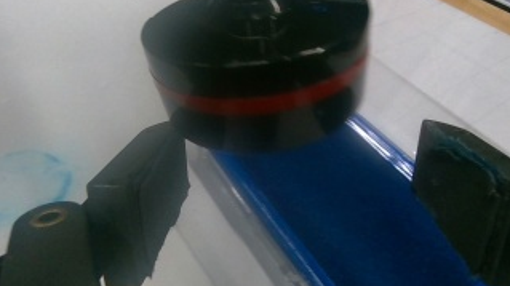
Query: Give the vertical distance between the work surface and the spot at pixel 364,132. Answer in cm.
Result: 1.7
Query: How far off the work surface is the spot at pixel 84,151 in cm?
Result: 0.0
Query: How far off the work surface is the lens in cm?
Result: 14.8
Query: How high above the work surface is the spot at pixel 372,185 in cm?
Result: 1.5
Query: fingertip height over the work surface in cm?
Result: 6.3
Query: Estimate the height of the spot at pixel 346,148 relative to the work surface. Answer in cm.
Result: 1.5
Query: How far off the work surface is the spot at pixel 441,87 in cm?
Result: 0.0
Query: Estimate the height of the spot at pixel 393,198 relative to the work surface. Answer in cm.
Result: 1.5
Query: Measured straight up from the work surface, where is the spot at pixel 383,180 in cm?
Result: 1.5
